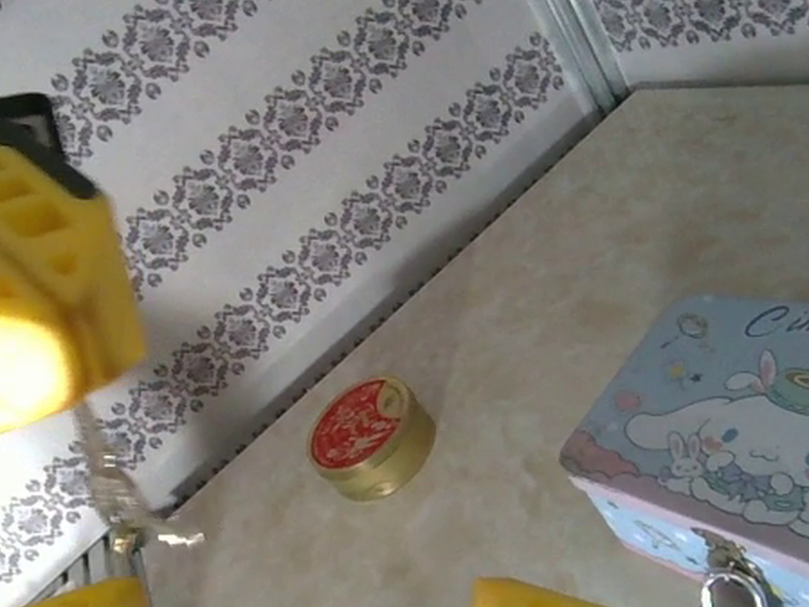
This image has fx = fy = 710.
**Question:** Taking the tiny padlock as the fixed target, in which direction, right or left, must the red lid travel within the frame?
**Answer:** right

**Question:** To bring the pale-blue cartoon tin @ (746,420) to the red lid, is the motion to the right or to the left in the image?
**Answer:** left

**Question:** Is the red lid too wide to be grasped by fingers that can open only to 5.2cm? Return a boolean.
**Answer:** true

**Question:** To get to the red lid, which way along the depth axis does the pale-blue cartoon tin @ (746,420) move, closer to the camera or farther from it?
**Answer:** farther

